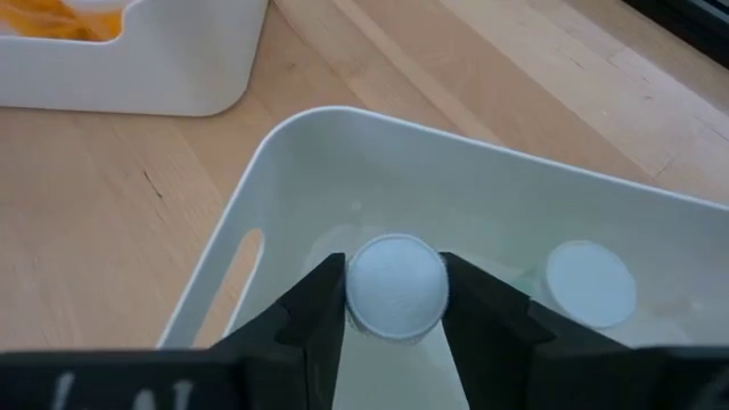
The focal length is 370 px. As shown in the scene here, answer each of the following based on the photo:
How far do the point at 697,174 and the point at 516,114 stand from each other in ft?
0.324

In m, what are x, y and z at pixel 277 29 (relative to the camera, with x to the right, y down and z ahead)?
(-0.056, -0.117, 0.243)

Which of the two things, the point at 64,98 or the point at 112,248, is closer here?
the point at 112,248

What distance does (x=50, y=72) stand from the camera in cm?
18.6

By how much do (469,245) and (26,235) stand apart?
0.724ft

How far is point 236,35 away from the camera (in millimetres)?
195

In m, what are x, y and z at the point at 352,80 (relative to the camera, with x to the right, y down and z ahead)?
(-0.006, -0.076, 0.225)

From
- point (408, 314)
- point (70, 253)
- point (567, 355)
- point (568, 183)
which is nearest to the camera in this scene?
point (567, 355)

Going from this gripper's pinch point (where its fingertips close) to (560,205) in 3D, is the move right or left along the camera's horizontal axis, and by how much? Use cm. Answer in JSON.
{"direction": "right", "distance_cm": 5.5}

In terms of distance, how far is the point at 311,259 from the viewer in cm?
17.7

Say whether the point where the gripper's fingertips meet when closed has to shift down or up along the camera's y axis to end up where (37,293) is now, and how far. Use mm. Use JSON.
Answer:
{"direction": "down", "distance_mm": 24}

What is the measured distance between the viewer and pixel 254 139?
8.22 inches

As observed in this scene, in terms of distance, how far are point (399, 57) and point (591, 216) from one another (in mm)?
156

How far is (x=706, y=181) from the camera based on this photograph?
0.636 ft

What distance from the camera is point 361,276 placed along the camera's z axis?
0.092 metres

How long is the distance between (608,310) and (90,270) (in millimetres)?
217

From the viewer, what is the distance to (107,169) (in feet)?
0.663

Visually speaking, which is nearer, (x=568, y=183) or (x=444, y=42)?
(x=568, y=183)

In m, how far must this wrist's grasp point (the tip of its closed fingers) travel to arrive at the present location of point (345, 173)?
0.047

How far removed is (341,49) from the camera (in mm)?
235

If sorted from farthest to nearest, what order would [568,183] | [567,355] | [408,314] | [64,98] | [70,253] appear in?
1. [64,98]
2. [70,253]
3. [568,183]
4. [408,314]
5. [567,355]

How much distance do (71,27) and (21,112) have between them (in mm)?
68

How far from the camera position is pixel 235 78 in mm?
207

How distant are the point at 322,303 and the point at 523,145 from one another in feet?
0.562

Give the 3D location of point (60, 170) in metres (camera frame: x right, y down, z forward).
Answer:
(-0.167, -0.019, 0.202)

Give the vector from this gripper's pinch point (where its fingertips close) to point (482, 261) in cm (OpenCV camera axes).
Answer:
(4.5, 0.7, 6.0)
